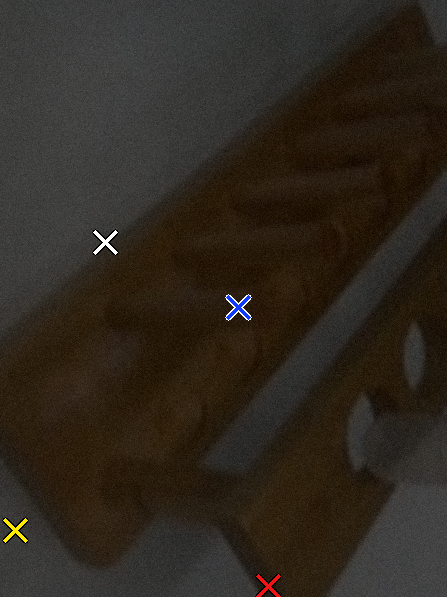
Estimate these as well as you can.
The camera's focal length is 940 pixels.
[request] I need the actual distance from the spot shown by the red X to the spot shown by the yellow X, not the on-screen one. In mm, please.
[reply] 83
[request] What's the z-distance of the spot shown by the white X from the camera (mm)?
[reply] 281
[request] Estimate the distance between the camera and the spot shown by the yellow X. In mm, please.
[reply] 260
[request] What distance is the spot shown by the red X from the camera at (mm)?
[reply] 210
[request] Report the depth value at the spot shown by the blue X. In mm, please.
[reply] 228
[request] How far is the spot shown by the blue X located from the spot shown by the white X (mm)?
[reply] 69
